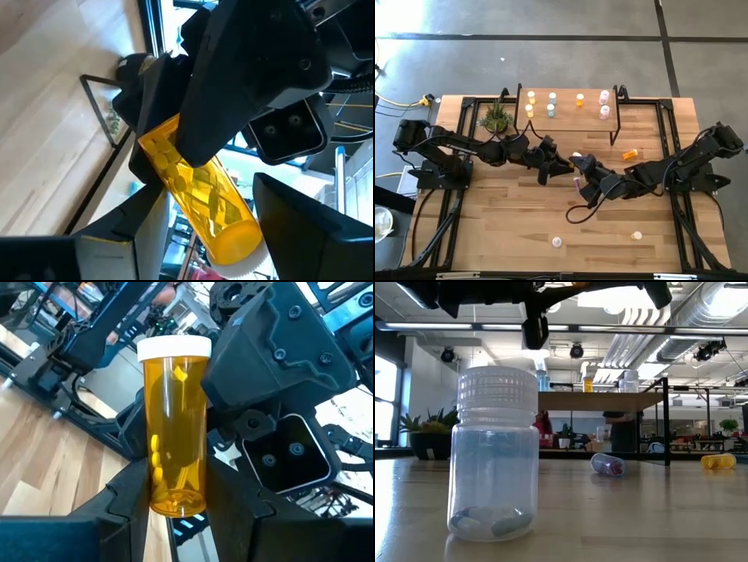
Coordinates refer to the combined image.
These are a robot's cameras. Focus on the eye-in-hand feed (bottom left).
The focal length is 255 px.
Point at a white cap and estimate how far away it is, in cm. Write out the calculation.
Location: (175, 348)
Edge pixels: (137, 349), (211, 344)
Apparent size = sqrt((211 - 137)^2 + (349 - 344)^2) = 74 px
Real size: about 2.7 cm
Depth = focal length * real size / apparent size = 255 * 2.7 / 74 = 9.3 cm
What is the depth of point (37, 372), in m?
0.518
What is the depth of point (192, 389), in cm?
9.1
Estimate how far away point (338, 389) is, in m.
0.128
